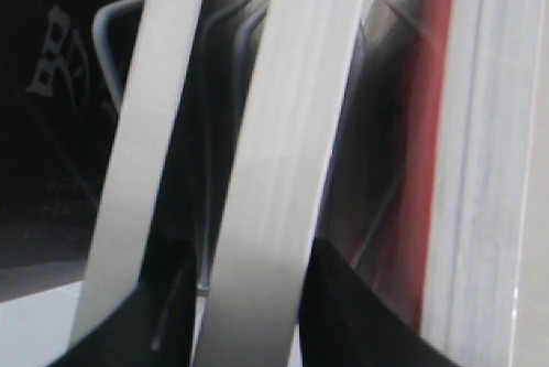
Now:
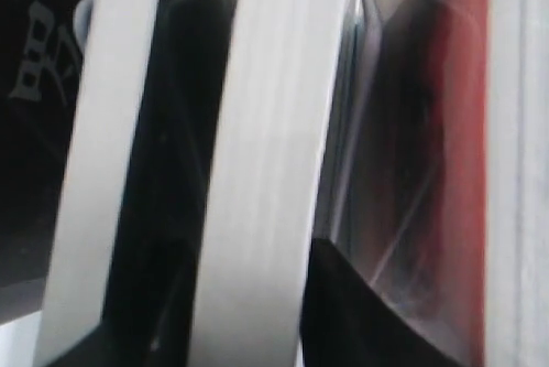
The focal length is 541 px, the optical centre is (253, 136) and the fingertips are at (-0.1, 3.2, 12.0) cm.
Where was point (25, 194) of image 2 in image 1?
[31, 182]
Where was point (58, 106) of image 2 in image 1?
[68, 103]
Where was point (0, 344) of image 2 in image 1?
out of view
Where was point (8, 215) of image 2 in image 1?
[15, 201]
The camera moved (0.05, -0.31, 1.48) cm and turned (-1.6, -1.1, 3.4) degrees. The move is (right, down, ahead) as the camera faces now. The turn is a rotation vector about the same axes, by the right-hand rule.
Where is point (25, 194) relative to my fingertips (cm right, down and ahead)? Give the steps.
Match in image 1: (31, 182)
Lens distortion: small
Without the rotation = (31, 182) rotated by (1.6, 1.1, -3.4) degrees = (46, 179)
Shift in x = 46 - 25 = 21 px
Pixels from centre = 46 - 253 = -207 px
Depth = (focal length × move right - pixels from centre × move ahead) / shift = (541 × 0.05 - (-207) × 1.48) / 21 = (27.05 - (-306.36)) / 21 = 333.41 / 21 = 15.9 cm
Right of the camera = (x - centre x) × depth / focal length = (25 - 253) × 15.9 / 541 = -6.7 cm
Down from the camera = (y - centre y) × depth / focal length = (194 - 136) × 15.9 / 541 = 1.7 cm
Offset = (right, down, depth) - fingertips = (-6.7, 1.7, 15.9) - (-0.1, 3.2, 12.0) = (-6.6, -1.5, 3.9) cm
Between the fingers? no
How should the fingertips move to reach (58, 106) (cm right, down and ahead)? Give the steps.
Match in image 1: (68, 103)
Lens distortion: small
Without the rotation = (68, 103) rotated by (1.6, 1.1, -3.4) degrees = (77, 99)
Shift in x = 77 - 58 = 19 px
Pixels from centre = 77 - 253 = -176 px
Depth = (focal length × move right - pixels from centre × move ahead) / shift = (541 × 0.05 - (-176) × 1.48) / 19 = (27.05 - (-260.48)) / 19 = 287.53 / 19 = 15.1 cm
Right of the camera = (x - centre x) × depth / focal length = (58 - 253) × 15.1 / 541 = -5.4 cm
Down from the camera = (y - centre y) × depth / focal length = (106 - 136) × 15.1 / 541 = -0.8 cm
Offset = (right, down, depth) - fingertips = (-5.4, -0.8, 15.1) - (-0.1, 3.2, 12.0) = (-5.3, -4.0, 3.1) cm
Between the fingers? no
